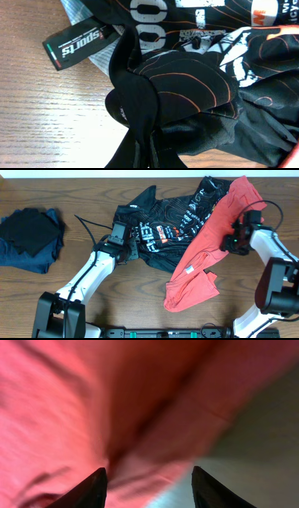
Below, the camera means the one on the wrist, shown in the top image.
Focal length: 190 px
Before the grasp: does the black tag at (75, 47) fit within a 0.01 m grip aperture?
no
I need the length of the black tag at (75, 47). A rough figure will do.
about 0.05 m
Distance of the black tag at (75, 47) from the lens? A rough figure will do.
about 0.14 m
